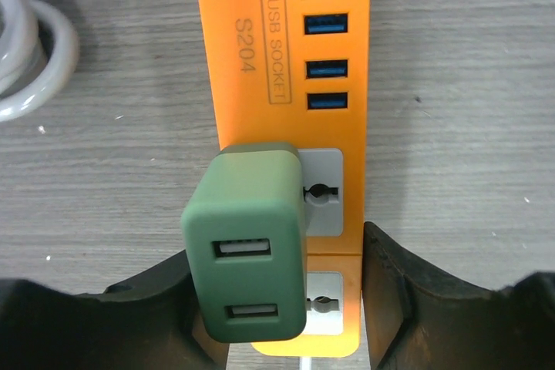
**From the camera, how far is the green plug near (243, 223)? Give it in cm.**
7.4cm

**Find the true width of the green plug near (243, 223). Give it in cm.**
2.7cm

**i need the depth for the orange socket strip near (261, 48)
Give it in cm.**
9.0cm

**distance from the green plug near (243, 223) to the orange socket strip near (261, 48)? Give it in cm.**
4.9cm

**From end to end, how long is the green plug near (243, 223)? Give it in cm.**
5.3cm

